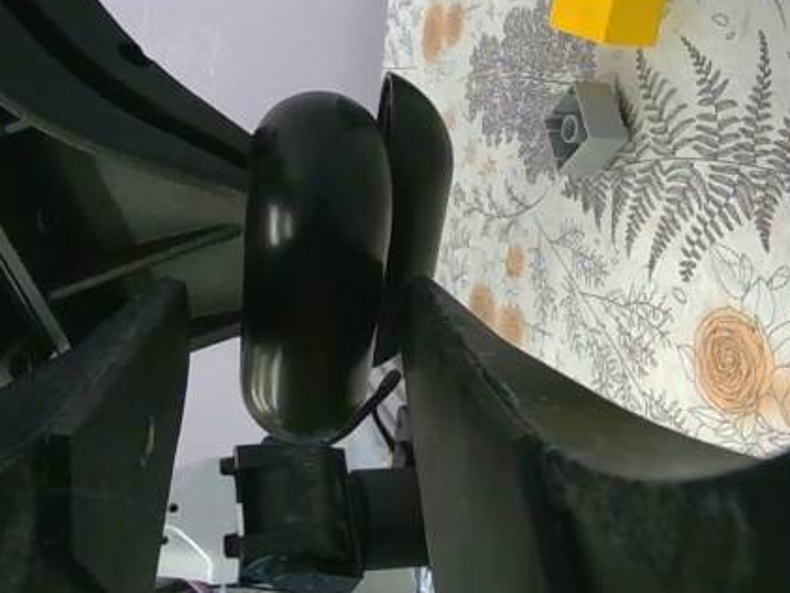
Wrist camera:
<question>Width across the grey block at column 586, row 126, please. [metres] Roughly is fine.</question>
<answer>That'd be about 0.03m.</answer>
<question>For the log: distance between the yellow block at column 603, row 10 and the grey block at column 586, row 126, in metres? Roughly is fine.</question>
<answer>That's roughly 0.05m.</answer>
